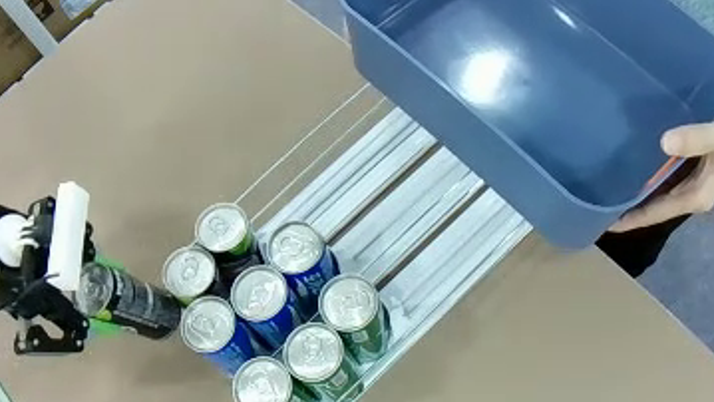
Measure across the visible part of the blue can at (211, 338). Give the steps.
Real size ≈ 4.8 cm
Edges: (194, 352), (237, 319)
Size in pixels = √((237 - 194)² + (352 - 319)²) = 54 px
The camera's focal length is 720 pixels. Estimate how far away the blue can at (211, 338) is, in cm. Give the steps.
Depth = focal length × real size / size in pixels = 720 × 4.8 / 54 = 64.0 cm
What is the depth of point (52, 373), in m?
0.778
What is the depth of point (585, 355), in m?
0.717
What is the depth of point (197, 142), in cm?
84.2
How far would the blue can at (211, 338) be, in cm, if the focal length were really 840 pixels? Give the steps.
Depth = focal length × real size / size in pixels = 840 × 4.8 / 54 = 74.7 cm
